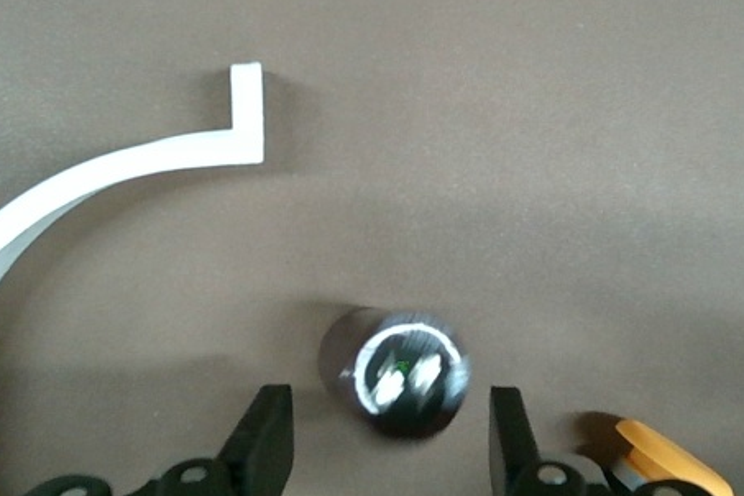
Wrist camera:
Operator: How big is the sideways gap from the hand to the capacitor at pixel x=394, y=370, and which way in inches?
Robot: Right by 0.1 in.
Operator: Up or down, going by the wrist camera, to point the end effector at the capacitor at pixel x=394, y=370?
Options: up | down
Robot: up
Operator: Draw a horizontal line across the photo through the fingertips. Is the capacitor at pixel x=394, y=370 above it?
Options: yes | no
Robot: yes
